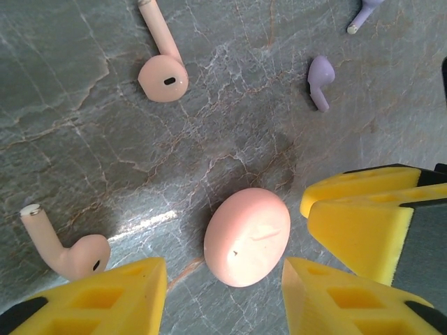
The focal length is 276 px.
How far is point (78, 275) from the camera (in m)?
0.09
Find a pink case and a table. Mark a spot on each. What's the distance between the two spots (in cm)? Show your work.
Pink case: at (248, 237), depth ≈ 12.2 cm
Table: at (84, 139), depth ≈ 8.9 cm
Gap in the image plane ≈ 7.0 cm
Depth gap = 12.2 - 8.9 = 3.3 cm
Total distance = sqrt(gap in the image plane^2 + depth gap^2) = sqrt(7.0^2 + 3.3^2) = 7.7 cm
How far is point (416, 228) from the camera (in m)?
0.10
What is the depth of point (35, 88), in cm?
7.8
